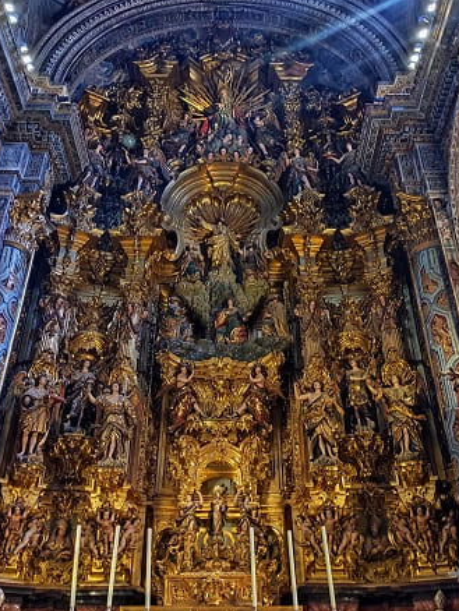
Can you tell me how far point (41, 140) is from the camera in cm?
1209

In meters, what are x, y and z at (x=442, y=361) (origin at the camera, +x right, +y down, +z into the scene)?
(3.20, 0.85, 9.36)

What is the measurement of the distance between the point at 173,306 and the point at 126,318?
113 centimetres

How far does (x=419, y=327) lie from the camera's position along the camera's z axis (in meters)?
10.8

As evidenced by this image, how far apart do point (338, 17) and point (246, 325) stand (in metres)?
8.34

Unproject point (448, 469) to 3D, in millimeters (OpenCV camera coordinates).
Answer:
(3252, 2431, 9302)

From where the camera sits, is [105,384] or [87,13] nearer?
[105,384]

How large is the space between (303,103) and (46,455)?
33.9 ft

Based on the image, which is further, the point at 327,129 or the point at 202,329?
the point at 327,129

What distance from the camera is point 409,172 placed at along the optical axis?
39.0ft

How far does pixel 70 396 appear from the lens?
1051cm

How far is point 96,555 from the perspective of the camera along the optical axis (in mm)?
9197

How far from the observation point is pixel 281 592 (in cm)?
921

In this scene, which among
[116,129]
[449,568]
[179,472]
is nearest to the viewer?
[449,568]

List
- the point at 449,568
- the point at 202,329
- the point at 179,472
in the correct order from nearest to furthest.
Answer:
1. the point at 449,568
2. the point at 179,472
3. the point at 202,329

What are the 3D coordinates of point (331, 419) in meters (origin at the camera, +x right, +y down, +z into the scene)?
(1.62, 1.81, 9.97)

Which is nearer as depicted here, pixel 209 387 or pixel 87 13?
pixel 209 387

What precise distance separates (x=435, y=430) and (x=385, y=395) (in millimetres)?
910

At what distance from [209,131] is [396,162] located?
4694 mm

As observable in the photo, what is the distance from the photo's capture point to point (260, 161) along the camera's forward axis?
14.2 meters

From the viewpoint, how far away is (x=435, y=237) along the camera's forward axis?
10.8m

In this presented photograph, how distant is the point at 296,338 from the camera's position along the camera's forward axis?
11705 millimetres

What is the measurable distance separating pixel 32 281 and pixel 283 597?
7081 mm
